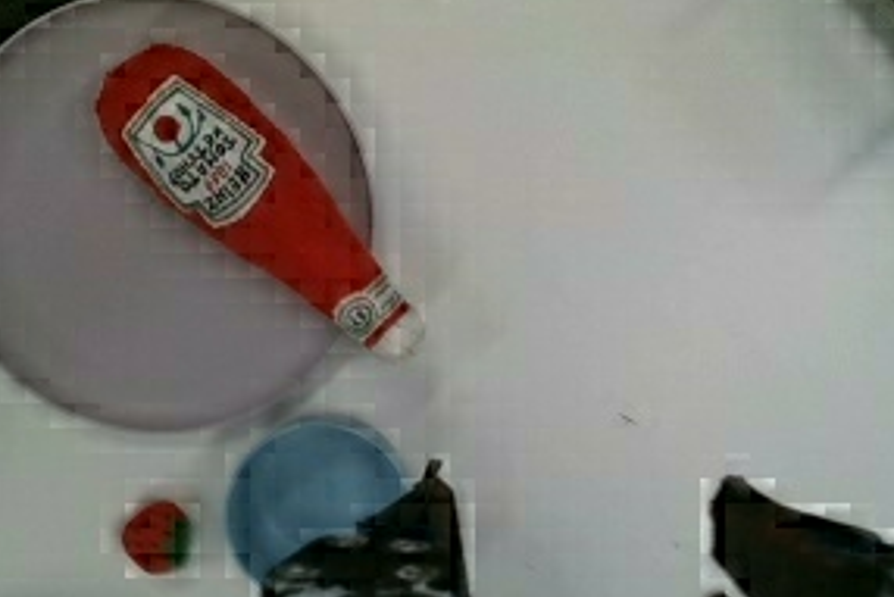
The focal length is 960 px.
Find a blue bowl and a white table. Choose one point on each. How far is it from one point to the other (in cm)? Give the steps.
Blue bowl: at (311, 495), depth ≈ 54.4 cm
White table: at (695, 245), depth ≈ 57.1 cm
Gap across the image ≈ 26.7 cm
Depth gap = 57.1 − 54.4 = 2.7 cm
Distance = √(gap across the image² + depth gap²) = √(26.7² + 2.7²) = 26.8 cm
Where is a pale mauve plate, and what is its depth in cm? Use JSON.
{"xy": [85, 323], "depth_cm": 54.6}
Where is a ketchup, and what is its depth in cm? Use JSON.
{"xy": [239, 189], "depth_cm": 49.9}
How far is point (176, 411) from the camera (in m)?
0.55
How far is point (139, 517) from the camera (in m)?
0.55
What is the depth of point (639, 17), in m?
0.57
